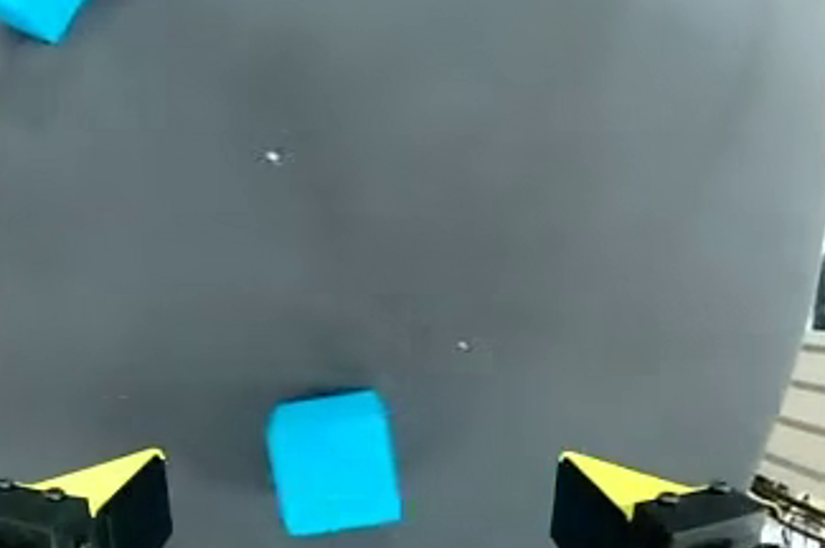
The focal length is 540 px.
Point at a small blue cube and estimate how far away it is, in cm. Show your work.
Pixel: (336, 463)
Edges: (273, 473), (394, 454)
Span in pixels = sqrt((394 - 273)**2 + (473 - 454)**2) = 122 px
Actual span ~ 3.0 cm
Distance from the camera = focal length * actual span / span in pixels = 540 * 3.0 / 122 = 13.3 cm
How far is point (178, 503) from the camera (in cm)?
15.3
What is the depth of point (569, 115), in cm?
16.5
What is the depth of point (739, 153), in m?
0.169
